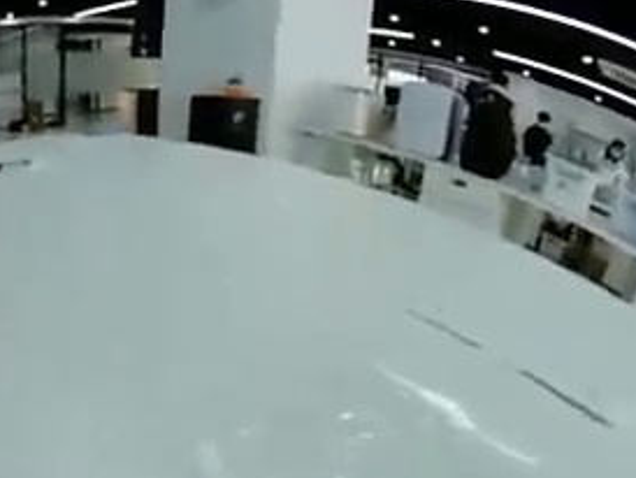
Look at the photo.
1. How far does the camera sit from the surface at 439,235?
about 36.6 inches
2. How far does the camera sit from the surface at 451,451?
about 12.8 inches
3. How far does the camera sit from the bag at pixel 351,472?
about 11.1 inches
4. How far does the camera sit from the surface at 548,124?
about 236.2 inches
